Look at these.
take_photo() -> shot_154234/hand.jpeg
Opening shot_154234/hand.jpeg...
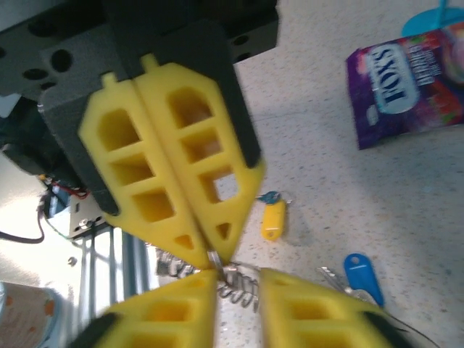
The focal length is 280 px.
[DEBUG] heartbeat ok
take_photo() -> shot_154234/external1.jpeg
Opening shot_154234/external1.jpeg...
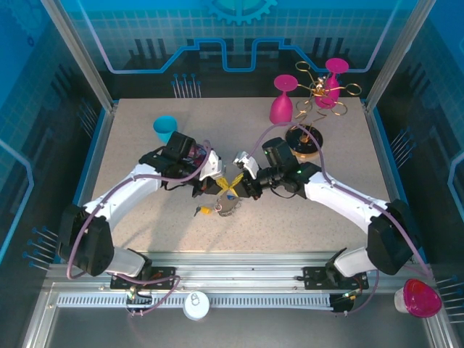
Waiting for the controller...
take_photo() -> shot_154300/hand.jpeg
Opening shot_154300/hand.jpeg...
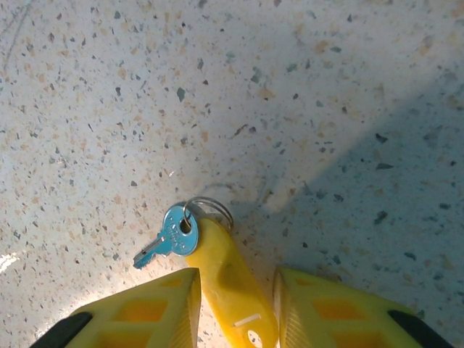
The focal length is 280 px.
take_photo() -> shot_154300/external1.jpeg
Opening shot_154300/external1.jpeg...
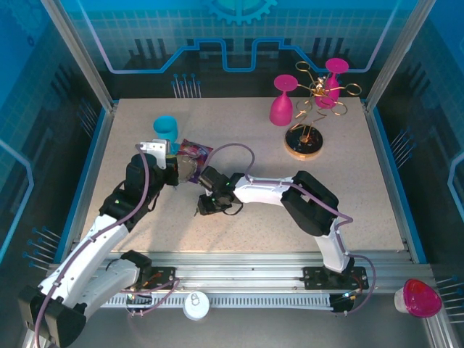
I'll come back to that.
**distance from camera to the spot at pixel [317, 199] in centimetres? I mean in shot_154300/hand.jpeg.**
8.4

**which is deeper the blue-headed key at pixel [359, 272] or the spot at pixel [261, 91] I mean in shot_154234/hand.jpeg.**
spot at pixel [261, 91]

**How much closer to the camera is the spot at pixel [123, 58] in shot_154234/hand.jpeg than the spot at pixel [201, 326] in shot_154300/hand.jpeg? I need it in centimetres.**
3.7

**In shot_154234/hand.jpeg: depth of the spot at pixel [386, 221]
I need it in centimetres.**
25.4

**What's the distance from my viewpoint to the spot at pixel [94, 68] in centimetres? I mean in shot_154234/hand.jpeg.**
7.3

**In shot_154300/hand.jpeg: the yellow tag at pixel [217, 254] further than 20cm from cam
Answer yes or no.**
No.

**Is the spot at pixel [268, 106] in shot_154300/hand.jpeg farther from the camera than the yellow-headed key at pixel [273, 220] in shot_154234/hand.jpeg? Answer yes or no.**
No.

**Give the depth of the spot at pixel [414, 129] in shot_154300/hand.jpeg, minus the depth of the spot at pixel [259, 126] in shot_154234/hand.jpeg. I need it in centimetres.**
-29.0

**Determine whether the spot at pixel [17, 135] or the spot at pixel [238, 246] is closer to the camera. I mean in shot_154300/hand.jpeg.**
spot at pixel [238, 246]

